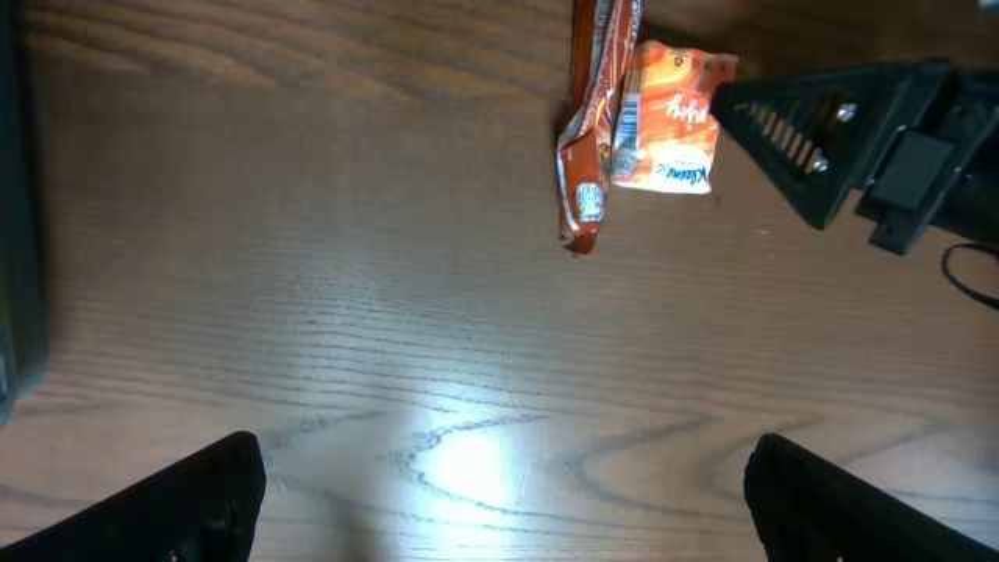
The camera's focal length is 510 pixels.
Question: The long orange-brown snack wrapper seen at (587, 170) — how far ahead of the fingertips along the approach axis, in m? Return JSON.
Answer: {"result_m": 0.182}

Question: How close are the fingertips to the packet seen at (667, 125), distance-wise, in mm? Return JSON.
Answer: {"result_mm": 219}

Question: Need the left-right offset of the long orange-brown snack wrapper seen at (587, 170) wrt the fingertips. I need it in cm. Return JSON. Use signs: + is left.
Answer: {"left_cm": -4.2}

